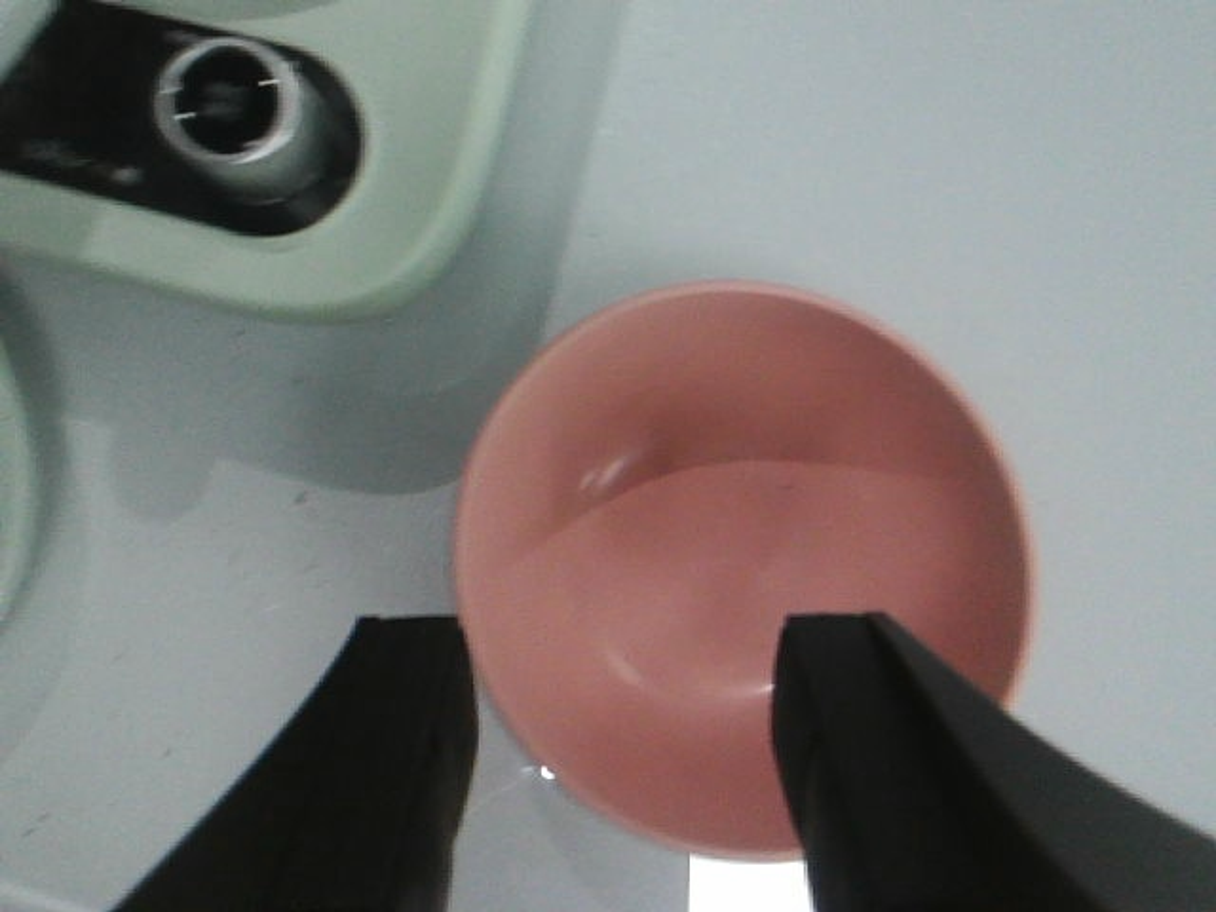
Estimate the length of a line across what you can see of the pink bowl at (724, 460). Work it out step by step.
Physical span ~ 12.9 cm
Edges: (510, 721), (950, 390)
Span in the image = sqrt((950 - 510)**2 + (721 - 390)**2) = 551 px
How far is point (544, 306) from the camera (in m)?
0.290
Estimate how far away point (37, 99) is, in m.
0.238
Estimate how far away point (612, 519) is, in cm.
25.9
